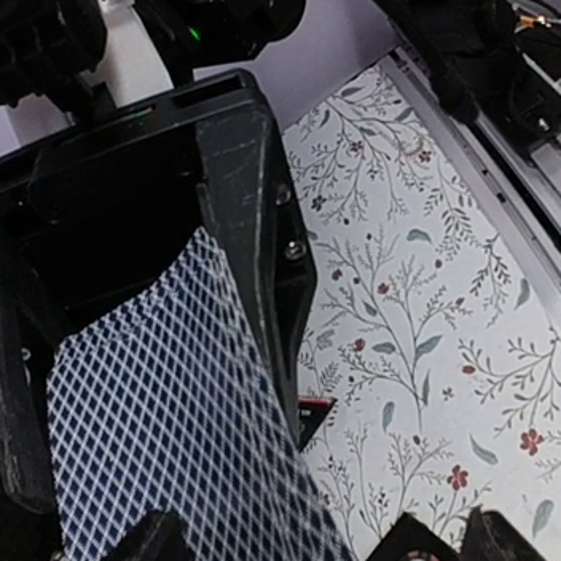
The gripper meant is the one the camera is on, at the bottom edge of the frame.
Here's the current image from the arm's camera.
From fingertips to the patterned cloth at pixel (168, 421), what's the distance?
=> 3.7 cm.
